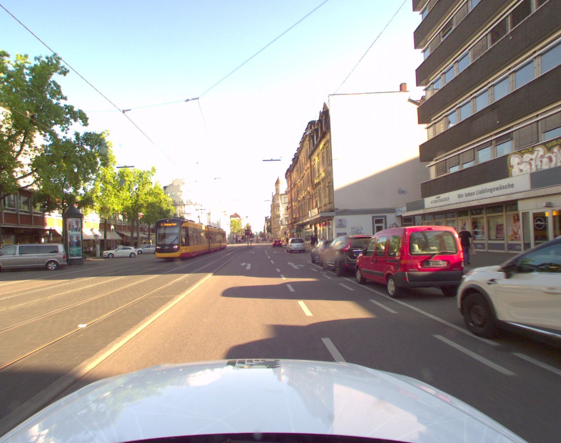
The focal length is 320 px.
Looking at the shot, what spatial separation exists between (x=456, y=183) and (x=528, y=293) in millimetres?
20396

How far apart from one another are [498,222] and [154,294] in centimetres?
2035

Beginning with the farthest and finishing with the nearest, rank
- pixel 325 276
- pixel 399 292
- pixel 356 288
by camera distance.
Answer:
1. pixel 325 276
2. pixel 356 288
3. pixel 399 292

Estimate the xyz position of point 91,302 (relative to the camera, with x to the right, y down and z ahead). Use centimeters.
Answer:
(-551, 232, 880)

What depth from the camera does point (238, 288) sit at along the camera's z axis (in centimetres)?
1097

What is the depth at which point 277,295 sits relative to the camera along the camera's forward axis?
942 centimetres

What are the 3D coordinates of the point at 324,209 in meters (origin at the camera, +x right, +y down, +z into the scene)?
(4.88, -1.30, 37.99)

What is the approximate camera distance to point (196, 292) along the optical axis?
10.0 metres

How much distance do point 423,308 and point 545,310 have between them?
3.53 metres

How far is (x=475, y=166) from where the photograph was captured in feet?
68.3

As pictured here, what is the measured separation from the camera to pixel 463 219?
2341 centimetres

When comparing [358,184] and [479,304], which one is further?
[358,184]

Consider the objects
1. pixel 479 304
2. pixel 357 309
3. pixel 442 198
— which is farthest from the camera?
pixel 442 198

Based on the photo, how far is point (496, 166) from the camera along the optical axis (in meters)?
19.2

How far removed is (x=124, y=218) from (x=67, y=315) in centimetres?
5027

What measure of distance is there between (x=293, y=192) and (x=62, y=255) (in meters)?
53.1

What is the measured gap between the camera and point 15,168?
2279cm

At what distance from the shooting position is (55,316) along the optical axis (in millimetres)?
7040

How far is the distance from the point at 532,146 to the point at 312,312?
15774mm

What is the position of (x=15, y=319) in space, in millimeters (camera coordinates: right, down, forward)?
(-6207, 2259, 6887)

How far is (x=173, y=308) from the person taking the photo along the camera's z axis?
756cm

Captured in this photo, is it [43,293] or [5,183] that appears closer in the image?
[43,293]

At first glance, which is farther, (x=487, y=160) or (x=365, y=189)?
(x=365, y=189)
